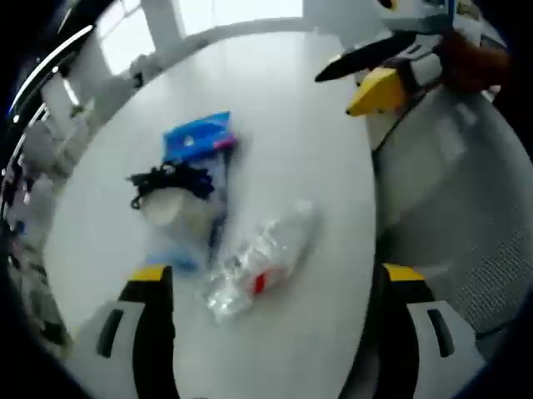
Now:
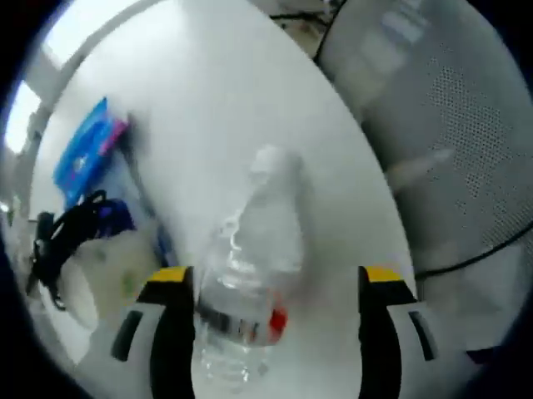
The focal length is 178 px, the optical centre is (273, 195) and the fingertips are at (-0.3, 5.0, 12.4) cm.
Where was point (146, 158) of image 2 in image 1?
[238, 167]
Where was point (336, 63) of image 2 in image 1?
[390, 159]
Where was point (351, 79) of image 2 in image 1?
[397, 177]
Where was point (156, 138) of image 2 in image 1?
[249, 159]
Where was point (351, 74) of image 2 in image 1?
[397, 172]
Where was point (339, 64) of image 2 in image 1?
[391, 159]
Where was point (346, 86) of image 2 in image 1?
[390, 180]
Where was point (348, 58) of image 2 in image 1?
[400, 157]
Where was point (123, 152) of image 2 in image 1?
[225, 154]
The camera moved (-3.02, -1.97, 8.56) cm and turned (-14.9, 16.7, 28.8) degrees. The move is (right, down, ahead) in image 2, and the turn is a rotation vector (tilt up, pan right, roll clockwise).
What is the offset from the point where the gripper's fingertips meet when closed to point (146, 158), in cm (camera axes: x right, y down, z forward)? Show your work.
In image 1: (238, 167)
Lens distortion: too large to triangulate
Depth ≈ 14.6 cm
Right of the camera ≈ -13.0 cm
Down from the camera ≈ -3.8 cm
From the fingertips = (right, down, depth) - fingertips = (-13.0, -3.8, 14.6) - (-0.3, 5.0, 12.4) = (-12.7, -8.8, 2.2) cm
Between the fingers? no
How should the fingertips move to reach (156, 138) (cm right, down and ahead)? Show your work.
In image 1: (249, 159)
Lens distortion: too large to triangulate
Depth ≈ 15.0 cm
Right of the camera ≈ -12.4 cm
Down from the camera ≈ -6.0 cm
From the fingertips = (right, down, depth) - fingertips = (-12.4, -6.0, 15.0) - (-0.3, 5.0, 12.4) = (-12.1, -11.0, 2.6) cm
Between the fingers? no
